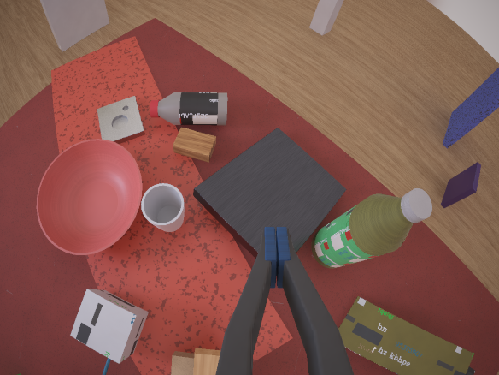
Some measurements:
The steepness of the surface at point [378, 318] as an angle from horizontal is 22°.
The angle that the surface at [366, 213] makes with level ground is 63°.
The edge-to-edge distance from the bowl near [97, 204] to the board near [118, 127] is 1 in.
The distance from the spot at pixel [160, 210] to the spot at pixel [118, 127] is 7 in.
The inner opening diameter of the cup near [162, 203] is 2 in.
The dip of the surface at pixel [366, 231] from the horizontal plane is 64°.
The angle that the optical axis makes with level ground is 67°.
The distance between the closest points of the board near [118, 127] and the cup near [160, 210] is 5 in.
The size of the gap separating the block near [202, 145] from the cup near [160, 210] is 3 in.
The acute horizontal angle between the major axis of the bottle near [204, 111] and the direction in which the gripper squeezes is 4°.
